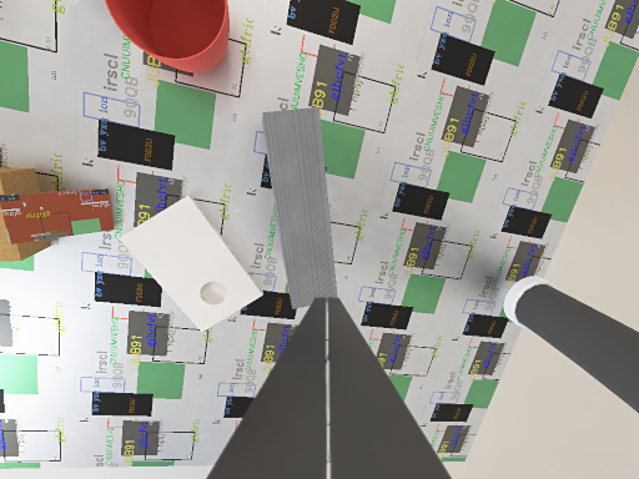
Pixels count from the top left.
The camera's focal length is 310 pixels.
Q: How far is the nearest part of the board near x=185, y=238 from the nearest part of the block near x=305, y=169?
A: about 5cm
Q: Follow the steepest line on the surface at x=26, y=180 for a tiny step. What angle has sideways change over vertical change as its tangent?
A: about 0°
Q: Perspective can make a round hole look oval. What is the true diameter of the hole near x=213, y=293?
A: about 4cm
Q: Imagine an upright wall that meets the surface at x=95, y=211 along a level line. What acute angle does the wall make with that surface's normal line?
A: about 36°
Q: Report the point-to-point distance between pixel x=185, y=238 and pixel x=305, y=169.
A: about 21cm
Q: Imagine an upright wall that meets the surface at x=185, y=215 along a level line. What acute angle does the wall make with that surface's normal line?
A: about 0°
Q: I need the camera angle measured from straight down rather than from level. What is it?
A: about 20°
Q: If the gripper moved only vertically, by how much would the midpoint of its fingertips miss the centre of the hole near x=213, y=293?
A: about 16cm
